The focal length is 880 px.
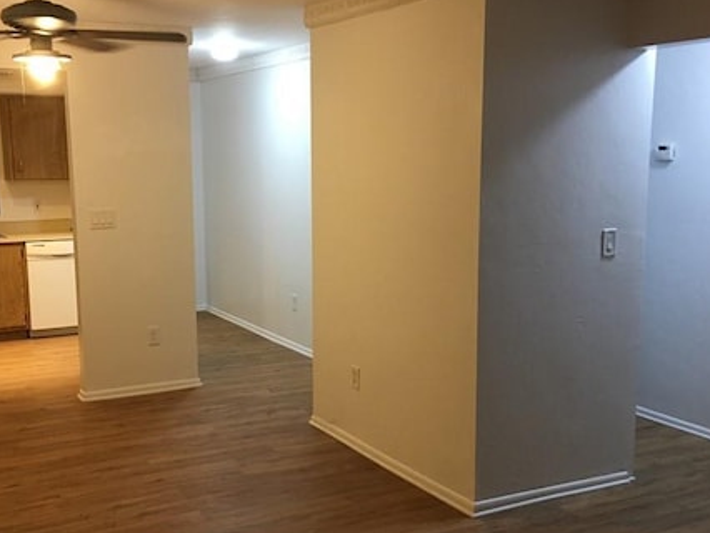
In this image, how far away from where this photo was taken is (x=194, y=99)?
8.25m

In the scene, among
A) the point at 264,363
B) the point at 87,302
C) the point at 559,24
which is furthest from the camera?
the point at 264,363

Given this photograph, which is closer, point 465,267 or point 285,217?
point 465,267

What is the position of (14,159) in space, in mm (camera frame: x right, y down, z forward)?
(-2919, -922, 7420)

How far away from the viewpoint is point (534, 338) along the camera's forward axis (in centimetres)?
382

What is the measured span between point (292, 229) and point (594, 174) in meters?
3.35

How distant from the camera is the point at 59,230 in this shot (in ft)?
25.9

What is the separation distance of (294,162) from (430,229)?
2995 millimetres

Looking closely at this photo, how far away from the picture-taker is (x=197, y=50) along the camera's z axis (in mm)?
6543

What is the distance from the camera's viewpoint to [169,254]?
568 cm

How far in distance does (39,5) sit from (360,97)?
1538mm

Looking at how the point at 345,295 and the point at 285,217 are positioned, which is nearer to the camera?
the point at 345,295

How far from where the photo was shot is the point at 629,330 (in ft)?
13.4

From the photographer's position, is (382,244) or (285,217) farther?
(285,217)

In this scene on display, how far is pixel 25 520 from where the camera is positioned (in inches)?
145

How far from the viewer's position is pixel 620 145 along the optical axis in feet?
12.8

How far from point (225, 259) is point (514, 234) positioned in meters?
4.79

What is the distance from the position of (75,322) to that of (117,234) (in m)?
2.26

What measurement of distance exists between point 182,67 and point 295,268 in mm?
1928

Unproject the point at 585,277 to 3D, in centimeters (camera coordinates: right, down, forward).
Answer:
(101, 5, 391)

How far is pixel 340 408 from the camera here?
4.76 meters

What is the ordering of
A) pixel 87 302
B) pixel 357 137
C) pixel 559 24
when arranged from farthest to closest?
pixel 87 302 > pixel 357 137 > pixel 559 24

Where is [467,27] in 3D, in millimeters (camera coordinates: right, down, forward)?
(450, -961, 3607)
